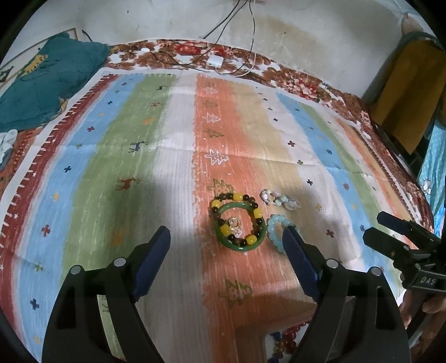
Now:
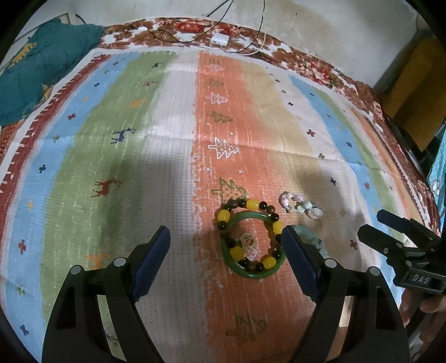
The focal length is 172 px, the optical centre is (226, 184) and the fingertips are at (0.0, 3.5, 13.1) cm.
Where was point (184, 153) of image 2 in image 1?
[186, 160]
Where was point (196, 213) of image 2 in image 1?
[196, 202]
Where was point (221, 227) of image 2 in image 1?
[214, 211]
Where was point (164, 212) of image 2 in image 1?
[172, 202]
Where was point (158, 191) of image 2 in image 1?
[167, 187]
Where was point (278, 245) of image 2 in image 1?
[258, 227]
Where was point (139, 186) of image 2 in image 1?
[153, 183]
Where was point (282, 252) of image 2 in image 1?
[262, 233]
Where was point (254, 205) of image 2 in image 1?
[239, 197]
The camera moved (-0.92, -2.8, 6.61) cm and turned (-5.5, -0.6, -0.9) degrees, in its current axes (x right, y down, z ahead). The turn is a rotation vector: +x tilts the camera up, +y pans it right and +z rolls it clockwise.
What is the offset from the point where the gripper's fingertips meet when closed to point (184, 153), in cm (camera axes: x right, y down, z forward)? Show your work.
In image 1: (186, 160)
Lens distortion: too large to triangulate
Depth: about 21.1 cm
Right of the camera: about -5.3 cm
Down from the camera: about -4.0 cm
Offset = (right, down, depth) - fingertips = (-5.3, -4.0, 21.1) - (0.0, 3.5, 13.1) = (-5.3, -7.5, 8.0) cm
Between the fingers? no
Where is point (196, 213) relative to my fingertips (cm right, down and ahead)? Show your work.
In image 1: (196, 202)
Lens distortion: small
With the camera's turn undone = (196, 202) rotated by (5.5, 0.6, 0.9) degrees = (198, 185)
Disparity in y = 185 - 213 = -28 px
Pixels from centre = 185 - 184 = 1 px
Depth = (focal length * move down - pixels from centre * move ahead) / disparity = (172 * (-2.8) - 1 * 6.61) / (-28) = (-481.6 - 6.61) / (-28) = -488.21 / (-28) = 17.4 cm
Right of the camera = (x - centre x) * depth / focal length = (196 - 226) * 17.4 / 172 = -3.0 cm
Down from the camera = (y - centre y) * depth / focal length = (213 - 184) * 17.4 / 172 = 2.9 cm
Offset = (right, down, depth) - fingertips = (-3.0, 2.9, 17.4) - (0.0, 3.5, 13.1) = (-3.0, -0.6, 4.3) cm
Between the fingers? no
